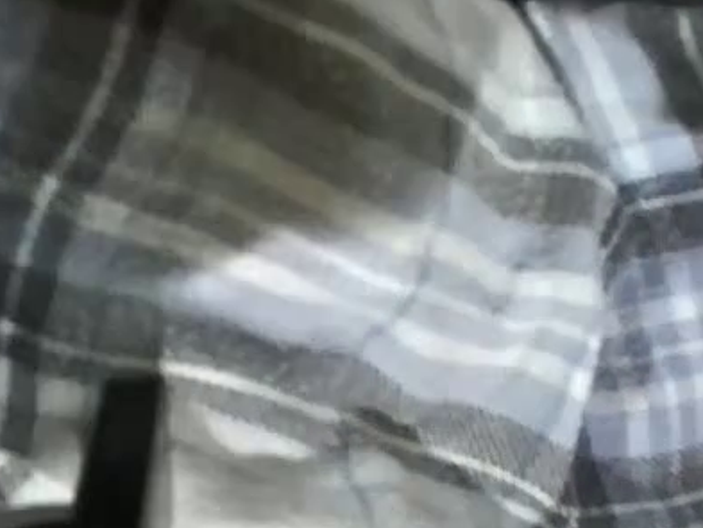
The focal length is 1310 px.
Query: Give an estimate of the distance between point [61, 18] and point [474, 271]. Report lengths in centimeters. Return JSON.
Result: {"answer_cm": 6.7}
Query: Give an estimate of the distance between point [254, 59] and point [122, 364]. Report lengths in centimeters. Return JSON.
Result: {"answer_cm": 4.1}
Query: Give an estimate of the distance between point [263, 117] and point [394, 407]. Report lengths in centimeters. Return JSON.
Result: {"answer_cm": 4.7}
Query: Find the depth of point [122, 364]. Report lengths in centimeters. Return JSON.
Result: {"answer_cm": 16.1}
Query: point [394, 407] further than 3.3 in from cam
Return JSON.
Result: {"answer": true}
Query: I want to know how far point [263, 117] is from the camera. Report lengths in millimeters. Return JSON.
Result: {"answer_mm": 158}
